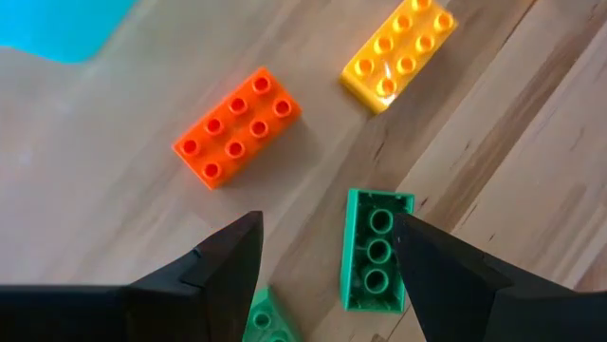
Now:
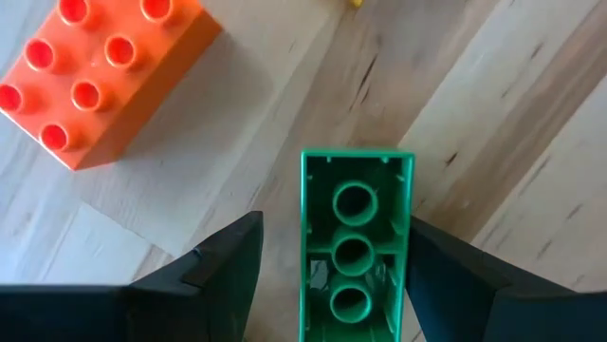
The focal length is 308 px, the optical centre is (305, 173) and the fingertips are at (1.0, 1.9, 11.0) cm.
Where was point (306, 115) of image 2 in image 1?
[343, 171]
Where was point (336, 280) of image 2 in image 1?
[369, 266]
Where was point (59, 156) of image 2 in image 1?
[207, 181]
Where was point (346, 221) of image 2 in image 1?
[376, 231]
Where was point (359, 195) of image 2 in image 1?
[383, 216]
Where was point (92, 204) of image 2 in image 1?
[199, 213]
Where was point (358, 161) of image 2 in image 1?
[384, 197]
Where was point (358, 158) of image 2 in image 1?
[384, 195]
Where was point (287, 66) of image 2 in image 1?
[334, 143]
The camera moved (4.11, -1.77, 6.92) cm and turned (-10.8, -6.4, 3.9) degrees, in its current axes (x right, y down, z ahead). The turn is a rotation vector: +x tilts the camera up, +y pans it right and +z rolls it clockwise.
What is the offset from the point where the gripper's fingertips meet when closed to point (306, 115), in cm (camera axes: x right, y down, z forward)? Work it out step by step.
Same point in image 1: (343, 171)
Lens distortion: small
Without the rotation = (343, 171) rotated by (10.8, 6.4, -3.9) degrees = (378, 108)
Disparity in x = 378 - 306 = 72 px
Pixels from centre = 378 - 305 = 73 px
Depth = (focal length × move right - pixels from centre × move ahead) / disparity = (308 × 4.11 - 73 × 6.92) / 72 = (1265.88 - 505.16) / 72 = 760.72 / 72 = 10.6 cm
Right of the camera = (x - centre x) × depth / focal length = (306 - 305) × 10.6 / 308 = 0.0 cm
Down from the camera = (y - centre y) × depth / focal length = (115 - 173) × 10.6 / 308 = -2.0 cm
Offset = (right, down, depth) - fingertips = (0.0, -2.0, 10.6) - (1.0, 1.9, 11.0) = (-1.0, -3.9, -0.4) cm
Would closing now pinch that exact spot? no
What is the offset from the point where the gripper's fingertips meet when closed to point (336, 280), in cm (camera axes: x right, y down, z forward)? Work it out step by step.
Same point in image 1: (369, 266)
Lens distortion: small
Without the rotation = (369, 266) rotated by (10.8, 6.4, -3.9) degrees = (407, 202)
Disparity in y = 202 - 280 = -78 px
Pixels from centre = 202 - 173 = 29 px
Depth = (focal length × move down - pixels from centre × move ahead) / disparity = (308 × (-1.77) - 29 × 6.92) / (-78) = (-545.16 - 200.68) / (-78) = -745.84 / (-78) = 9.6 cm
Right of the camera = (x - centre x) × depth / focal length = (336 - 305) × 9.6 / 308 = 1.0 cm
Down from the camera = (y - centre y) × depth / focal length = (280 - 173) × 9.6 / 308 = 3.3 cm
Offset = (right, down, depth) - fingertips = (1.0, 3.3, 9.6) - (1.0, 1.9, 11.0) = (0.0, 1.4, -1.4) cm
Would closing now pinch that exact spot? yes
